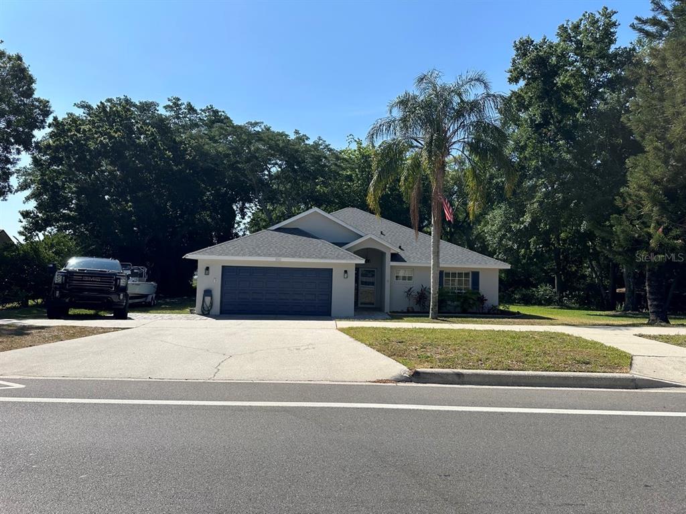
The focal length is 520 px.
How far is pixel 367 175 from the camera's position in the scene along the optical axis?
44.2 m

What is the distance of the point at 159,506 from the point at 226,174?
37.2 metres

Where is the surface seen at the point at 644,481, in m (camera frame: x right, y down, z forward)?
(2.59, 1.93, 4.51)

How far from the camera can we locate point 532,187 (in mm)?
29891

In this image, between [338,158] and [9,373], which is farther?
[338,158]

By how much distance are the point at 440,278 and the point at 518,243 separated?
10.1 metres

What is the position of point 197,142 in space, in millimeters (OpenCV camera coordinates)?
(-10796, -8552, 39062)

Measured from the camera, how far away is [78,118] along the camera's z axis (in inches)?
1423

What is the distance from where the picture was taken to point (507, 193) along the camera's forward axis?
1991 cm

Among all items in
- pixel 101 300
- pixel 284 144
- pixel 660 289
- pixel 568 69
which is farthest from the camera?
pixel 284 144

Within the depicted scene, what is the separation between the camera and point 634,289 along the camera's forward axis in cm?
3256

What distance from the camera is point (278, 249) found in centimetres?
2189

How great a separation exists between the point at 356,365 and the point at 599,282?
32.8 meters

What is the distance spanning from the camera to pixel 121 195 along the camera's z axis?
35.3m

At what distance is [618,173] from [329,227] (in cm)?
1313

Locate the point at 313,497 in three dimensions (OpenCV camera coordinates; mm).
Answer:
(-231, 1870, 4074)

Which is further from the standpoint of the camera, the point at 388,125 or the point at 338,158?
the point at 338,158

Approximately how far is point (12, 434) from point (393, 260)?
20.7m

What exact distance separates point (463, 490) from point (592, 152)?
2390 cm

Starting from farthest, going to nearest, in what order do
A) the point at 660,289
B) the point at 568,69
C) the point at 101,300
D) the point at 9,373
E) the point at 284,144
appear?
the point at 284,144
the point at 568,69
the point at 660,289
the point at 101,300
the point at 9,373

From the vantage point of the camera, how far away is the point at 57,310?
17.7m

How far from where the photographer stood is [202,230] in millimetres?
40031

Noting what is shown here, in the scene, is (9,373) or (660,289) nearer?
(9,373)
